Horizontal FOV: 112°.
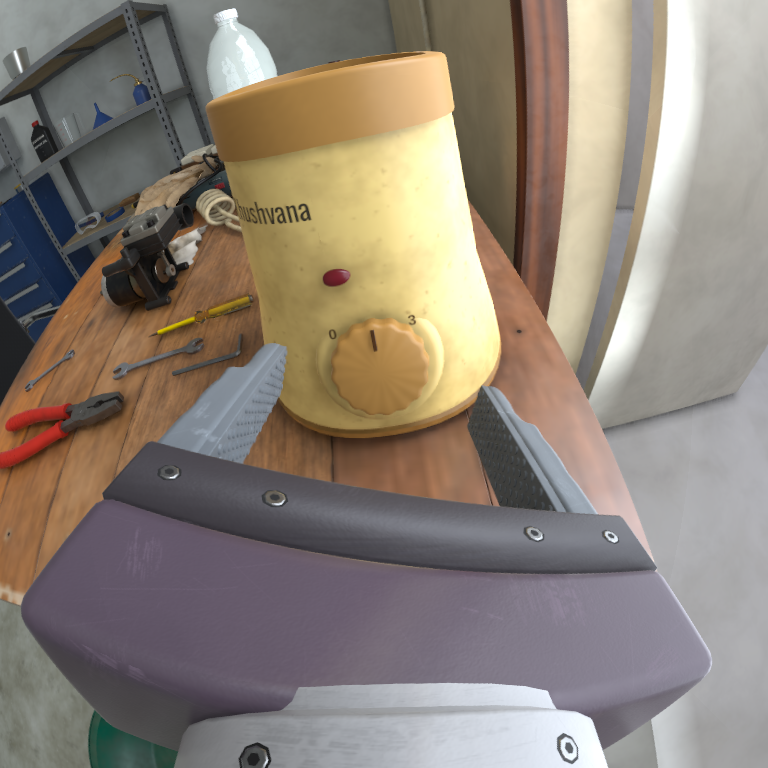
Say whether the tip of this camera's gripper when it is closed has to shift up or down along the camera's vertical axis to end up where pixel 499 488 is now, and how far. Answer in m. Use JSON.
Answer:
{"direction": "down", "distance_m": 0.037}

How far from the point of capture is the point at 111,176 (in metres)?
1.601

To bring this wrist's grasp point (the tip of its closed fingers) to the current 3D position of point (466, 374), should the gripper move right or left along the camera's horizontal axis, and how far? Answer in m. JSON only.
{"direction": "right", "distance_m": 0.053}

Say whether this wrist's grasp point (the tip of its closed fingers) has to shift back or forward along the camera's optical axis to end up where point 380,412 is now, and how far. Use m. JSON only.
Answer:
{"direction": "forward", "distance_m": 0.027}

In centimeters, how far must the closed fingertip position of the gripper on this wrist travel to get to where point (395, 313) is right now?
4.4

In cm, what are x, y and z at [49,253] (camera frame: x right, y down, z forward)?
(-185.2, -72.2, 153.7)

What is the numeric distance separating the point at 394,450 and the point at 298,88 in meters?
0.211

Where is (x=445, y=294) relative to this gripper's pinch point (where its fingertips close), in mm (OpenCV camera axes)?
(35, -51, 22)

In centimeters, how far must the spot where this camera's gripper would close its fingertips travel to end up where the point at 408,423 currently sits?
7.1

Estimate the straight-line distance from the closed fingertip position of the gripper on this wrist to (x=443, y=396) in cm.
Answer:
6.8

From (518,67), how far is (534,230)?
0.271 m

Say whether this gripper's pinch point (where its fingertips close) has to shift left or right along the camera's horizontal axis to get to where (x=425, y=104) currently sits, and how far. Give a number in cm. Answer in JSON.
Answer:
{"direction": "right", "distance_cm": 1.9}

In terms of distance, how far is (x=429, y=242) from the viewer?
7.28 inches

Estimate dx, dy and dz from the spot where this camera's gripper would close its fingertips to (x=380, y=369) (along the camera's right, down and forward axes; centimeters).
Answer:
(0.0, -1.0, 1.6)

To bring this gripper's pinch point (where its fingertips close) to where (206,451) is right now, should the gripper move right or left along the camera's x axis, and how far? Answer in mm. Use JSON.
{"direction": "left", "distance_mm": 43}

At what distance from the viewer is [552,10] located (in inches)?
12.39

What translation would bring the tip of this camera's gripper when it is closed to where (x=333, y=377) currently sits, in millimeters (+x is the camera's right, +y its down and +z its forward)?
(-25, -6, 20)

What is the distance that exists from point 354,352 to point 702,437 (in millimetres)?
1283

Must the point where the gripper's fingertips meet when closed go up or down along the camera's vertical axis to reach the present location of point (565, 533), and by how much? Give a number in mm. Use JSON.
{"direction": "down", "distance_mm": 29}

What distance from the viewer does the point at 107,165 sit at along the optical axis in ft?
5.076
